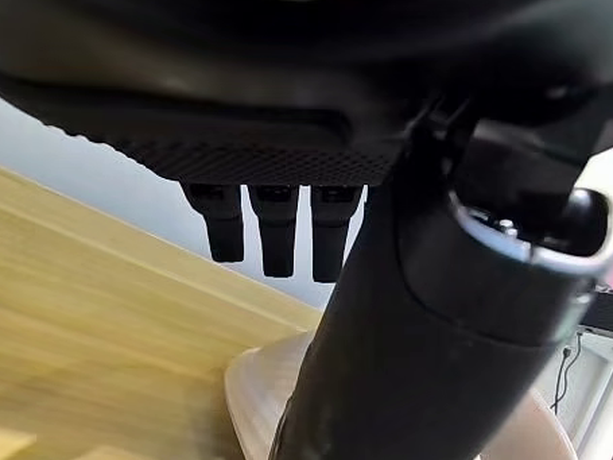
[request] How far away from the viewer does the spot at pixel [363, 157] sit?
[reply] roughly 2.7 inches
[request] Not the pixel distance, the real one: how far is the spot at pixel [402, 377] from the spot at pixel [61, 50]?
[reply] roughly 2.5 inches
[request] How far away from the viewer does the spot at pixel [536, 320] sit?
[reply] roughly 2.2 inches
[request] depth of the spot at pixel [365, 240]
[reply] roughly 2.7 inches
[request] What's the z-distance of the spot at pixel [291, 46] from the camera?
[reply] roughly 1.9 inches
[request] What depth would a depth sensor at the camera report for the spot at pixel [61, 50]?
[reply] roughly 2.0 inches
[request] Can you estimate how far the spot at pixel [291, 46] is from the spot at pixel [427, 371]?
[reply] roughly 1.9 inches
